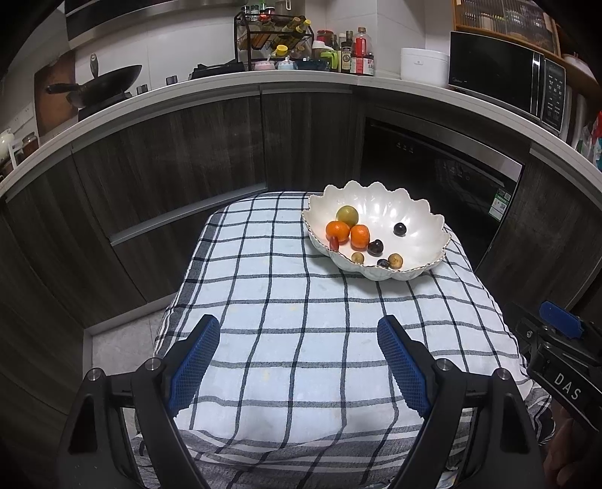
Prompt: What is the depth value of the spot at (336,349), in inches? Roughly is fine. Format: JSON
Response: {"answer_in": 11}

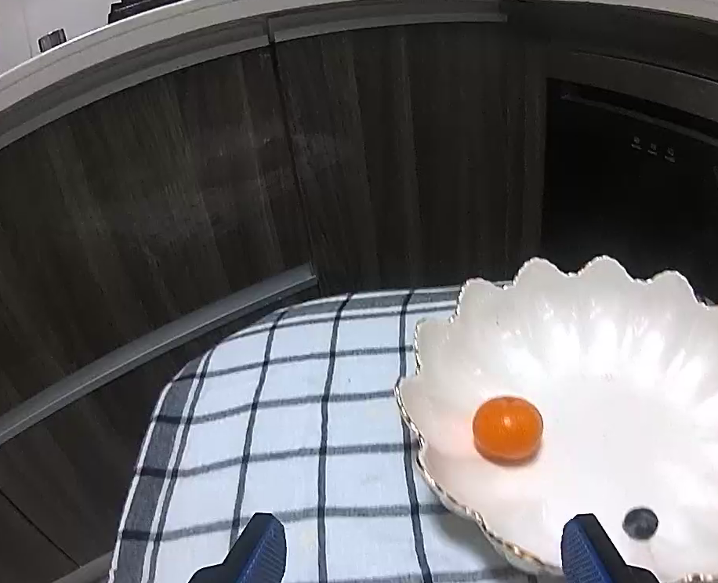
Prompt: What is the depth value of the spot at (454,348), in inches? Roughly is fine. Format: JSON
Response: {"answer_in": 14}

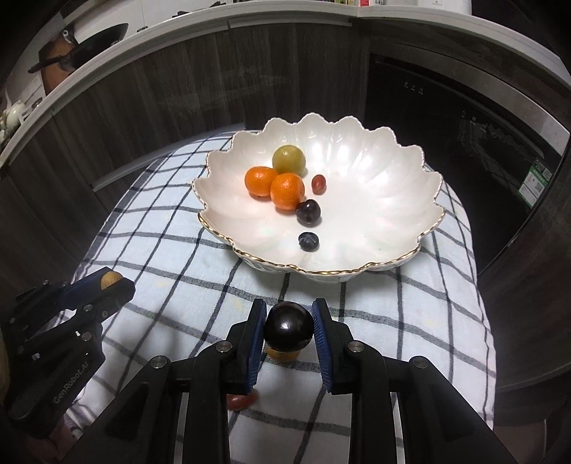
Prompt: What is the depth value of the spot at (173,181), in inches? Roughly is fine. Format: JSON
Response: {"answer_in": 13}

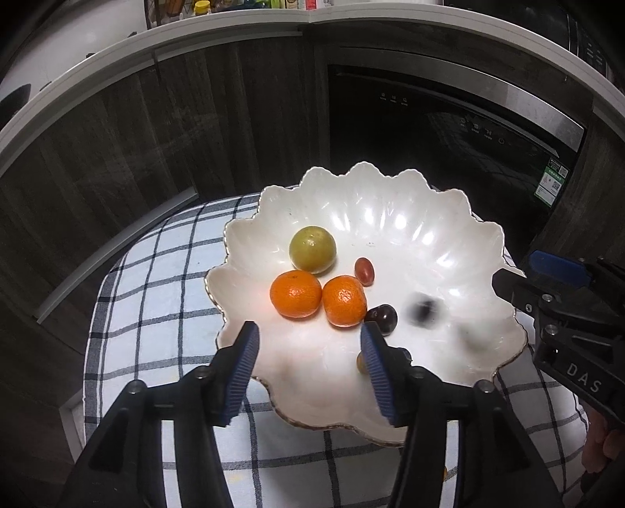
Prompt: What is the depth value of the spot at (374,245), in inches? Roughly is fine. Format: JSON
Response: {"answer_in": 11}

